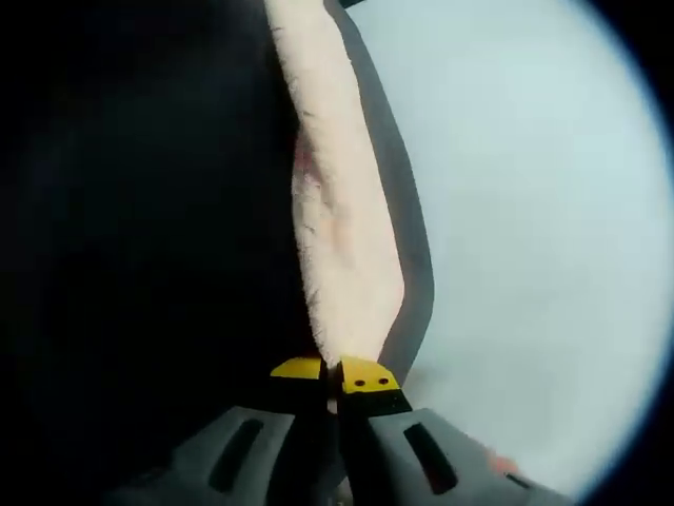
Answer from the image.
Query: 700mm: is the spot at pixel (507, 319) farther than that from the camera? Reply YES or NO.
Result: NO
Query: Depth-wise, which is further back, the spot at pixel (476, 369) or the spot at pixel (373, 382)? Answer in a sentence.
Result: It would be the spot at pixel (476, 369).
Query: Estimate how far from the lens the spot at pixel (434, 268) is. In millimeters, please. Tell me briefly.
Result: Estimated at 528mm.
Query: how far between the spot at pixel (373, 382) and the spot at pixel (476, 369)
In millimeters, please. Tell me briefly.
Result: Just about 591mm.
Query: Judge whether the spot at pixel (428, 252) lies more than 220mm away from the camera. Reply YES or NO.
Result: YES
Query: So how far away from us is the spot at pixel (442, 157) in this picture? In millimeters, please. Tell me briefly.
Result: Around 482mm.
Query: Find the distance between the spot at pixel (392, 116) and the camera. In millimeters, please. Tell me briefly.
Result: 497mm from the camera.
